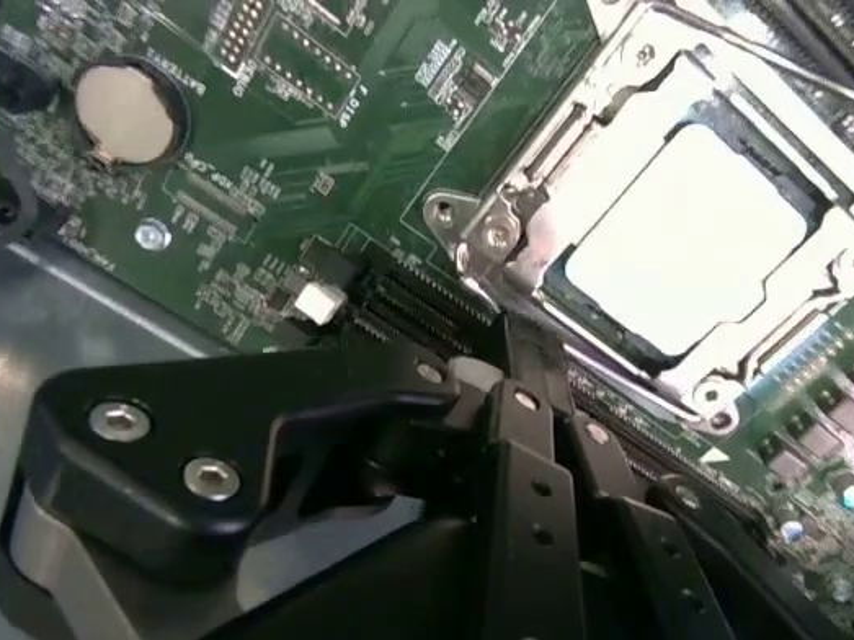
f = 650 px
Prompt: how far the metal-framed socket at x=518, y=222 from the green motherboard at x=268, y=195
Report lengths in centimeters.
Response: 5.8 centimeters

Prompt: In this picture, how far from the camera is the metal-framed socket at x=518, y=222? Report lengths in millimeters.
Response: 146 millimeters

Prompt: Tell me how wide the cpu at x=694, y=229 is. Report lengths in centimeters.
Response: 4.4 centimeters

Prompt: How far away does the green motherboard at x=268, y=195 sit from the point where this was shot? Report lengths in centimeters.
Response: 15.0 centimeters

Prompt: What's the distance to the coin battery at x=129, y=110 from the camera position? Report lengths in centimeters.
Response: 13.5 centimeters

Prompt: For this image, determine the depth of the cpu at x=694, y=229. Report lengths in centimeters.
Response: 14.4 centimeters

